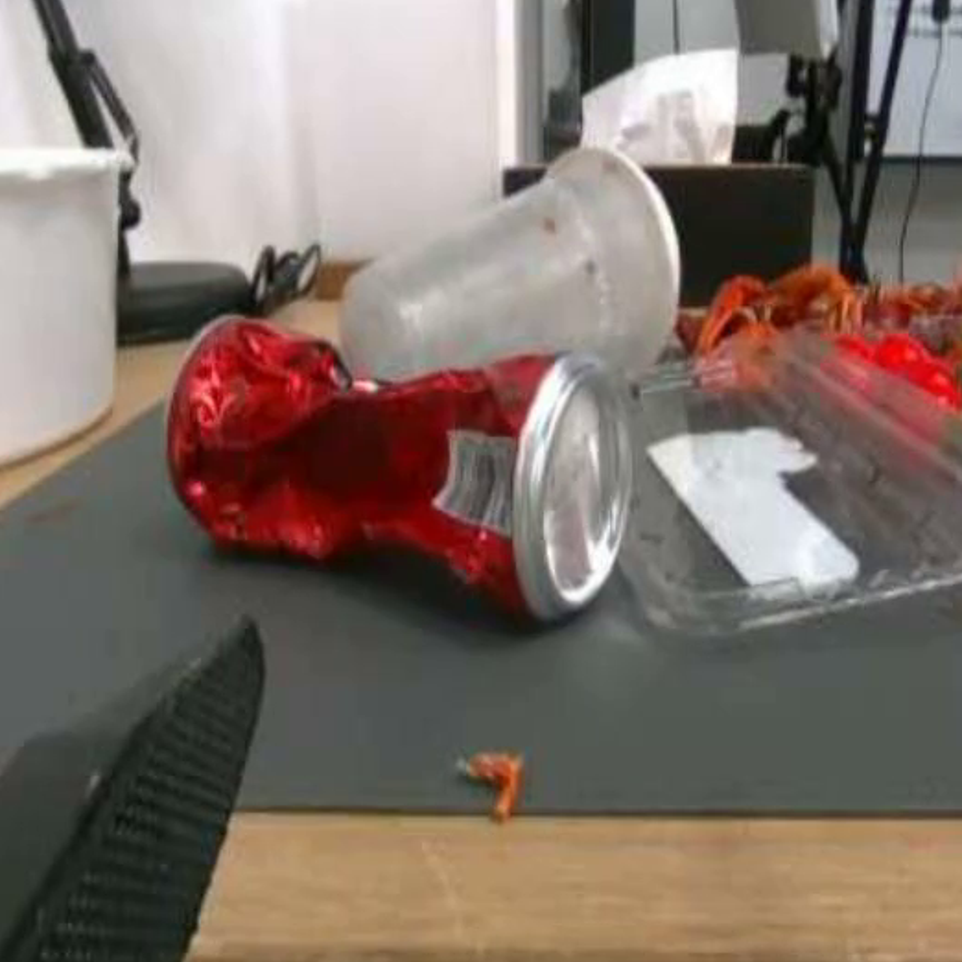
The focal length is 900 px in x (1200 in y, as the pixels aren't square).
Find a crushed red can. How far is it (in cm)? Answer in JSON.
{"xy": [491, 467], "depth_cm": 23.3}
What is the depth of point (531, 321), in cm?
37.6
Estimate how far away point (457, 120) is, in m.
0.69
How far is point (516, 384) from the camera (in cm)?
22.9
